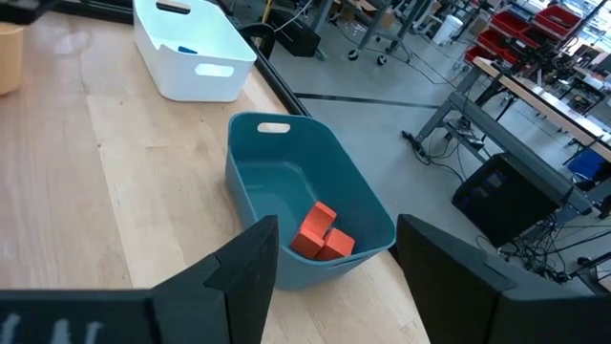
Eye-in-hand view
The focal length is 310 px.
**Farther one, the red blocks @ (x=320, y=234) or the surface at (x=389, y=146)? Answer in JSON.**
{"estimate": "surface at (x=389, y=146)"}

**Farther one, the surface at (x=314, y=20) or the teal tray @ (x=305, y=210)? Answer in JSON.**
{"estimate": "surface at (x=314, y=20)"}

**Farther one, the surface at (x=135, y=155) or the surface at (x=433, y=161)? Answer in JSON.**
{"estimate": "surface at (x=433, y=161)"}

